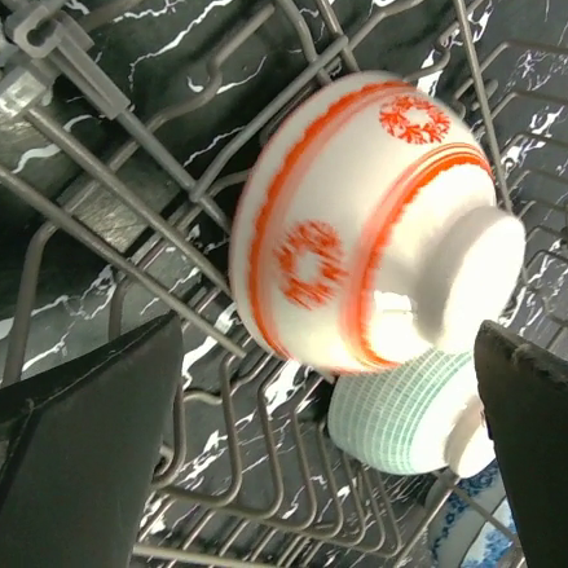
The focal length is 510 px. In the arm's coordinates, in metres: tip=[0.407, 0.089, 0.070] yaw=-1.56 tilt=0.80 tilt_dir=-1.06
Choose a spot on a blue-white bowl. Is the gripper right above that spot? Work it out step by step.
Blue-white bowl: at (465, 541)
Where the gripper would land: (324, 325)
Error right in the image ≈ 0.138 m
Error up in the image ≈ -0.269 m
Image right, in the arm's axes = (cos(yaw), sin(yaw)) = (cos(-1.56), sin(-1.56)) = (0.011, -1.000)
Image up, in the arm's axes = (-sin(yaw), cos(yaw)) = (1.000, 0.011)
Move = error right × image right + error up × image up = 0.138 × (0.011, -1.000) + (-0.269) × (1.000, 0.011) = (-0.267, -0.141) m
Target = tip + move = (0.407, 0.089) + (-0.267, -0.141) = (0.140, -0.052) m
Distance to move = √((-0.267)² + (-0.141)²) = 0.302 m
Lined up (within 0.02 m)? 0.302 ≥ 0.02, so no
